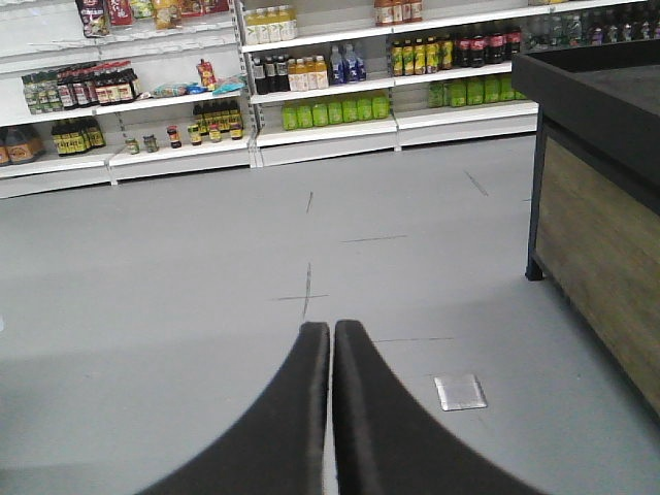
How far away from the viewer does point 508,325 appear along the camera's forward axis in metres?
1.57

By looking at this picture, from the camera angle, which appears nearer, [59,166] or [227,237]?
[227,237]

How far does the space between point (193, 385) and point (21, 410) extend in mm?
498

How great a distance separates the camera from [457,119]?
313.2 centimetres

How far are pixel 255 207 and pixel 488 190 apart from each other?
117.0cm

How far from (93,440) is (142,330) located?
0.47 meters

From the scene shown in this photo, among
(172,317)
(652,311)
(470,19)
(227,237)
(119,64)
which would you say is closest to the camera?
(652,311)

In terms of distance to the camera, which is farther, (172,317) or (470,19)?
(470,19)

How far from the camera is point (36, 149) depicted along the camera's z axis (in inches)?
135.83

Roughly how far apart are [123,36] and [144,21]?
6.75 inches

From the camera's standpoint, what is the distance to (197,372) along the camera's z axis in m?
1.55

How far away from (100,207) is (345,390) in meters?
3.12

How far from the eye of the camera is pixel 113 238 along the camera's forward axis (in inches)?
99.11

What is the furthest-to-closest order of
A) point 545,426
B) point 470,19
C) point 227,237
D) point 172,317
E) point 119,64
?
point 119,64 → point 470,19 → point 227,237 → point 172,317 → point 545,426

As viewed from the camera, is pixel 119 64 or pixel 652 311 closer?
pixel 652 311

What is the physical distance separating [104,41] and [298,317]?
251.0 centimetres

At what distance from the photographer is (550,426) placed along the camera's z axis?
1225mm

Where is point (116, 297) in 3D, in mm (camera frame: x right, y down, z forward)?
(-824, 254, 2004)

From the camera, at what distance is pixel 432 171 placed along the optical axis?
2.80 m

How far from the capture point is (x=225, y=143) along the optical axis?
3267 millimetres

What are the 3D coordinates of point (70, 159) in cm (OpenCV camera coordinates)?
(-167.7, -47.8, 336.5)

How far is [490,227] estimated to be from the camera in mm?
2151

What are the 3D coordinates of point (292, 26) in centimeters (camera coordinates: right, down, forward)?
(-20.8, -122.1, 303.2)
